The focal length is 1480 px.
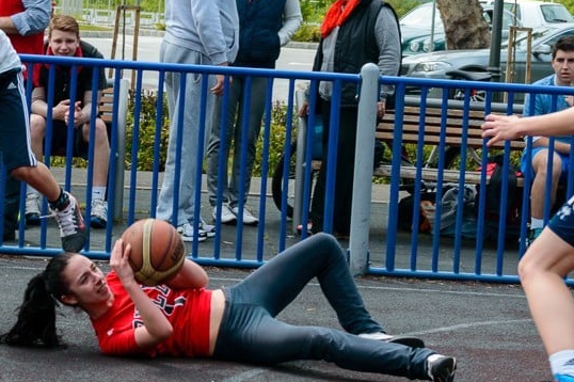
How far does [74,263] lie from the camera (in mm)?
6271

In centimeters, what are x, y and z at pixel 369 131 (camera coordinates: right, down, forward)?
(51, -36, 912)

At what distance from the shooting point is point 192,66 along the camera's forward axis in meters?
9.16

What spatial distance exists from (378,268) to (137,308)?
11.3 feet

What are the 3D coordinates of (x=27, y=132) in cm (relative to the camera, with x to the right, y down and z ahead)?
(-131, -29, 742)

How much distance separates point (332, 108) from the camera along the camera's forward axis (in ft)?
30.3

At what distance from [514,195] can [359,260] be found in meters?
1.80

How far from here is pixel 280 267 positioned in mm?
6463

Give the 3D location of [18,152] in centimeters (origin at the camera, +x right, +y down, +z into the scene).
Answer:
(-134, -19, 732)

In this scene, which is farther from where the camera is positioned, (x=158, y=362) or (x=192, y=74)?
(x=192, y=74)

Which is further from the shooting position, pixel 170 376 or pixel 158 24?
pixel 158 24

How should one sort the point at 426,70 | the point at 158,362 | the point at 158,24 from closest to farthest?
the point at 158,362, the point at 426,70, the point at 158,24

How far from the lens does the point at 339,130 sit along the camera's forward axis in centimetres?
980

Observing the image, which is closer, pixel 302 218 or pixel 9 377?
pixel 9 377

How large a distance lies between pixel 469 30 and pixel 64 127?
51.7 ft

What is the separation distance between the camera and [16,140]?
7346mm

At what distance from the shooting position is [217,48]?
9905mm

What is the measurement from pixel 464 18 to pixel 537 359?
18.1m

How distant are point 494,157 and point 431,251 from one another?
1.50 meters

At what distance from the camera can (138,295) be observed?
6.15 metres

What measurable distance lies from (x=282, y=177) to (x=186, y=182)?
3.15ft

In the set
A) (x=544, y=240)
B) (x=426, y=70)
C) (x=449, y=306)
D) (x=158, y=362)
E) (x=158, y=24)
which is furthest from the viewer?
(x=158, y=24)

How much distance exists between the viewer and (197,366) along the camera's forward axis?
6.47 metres
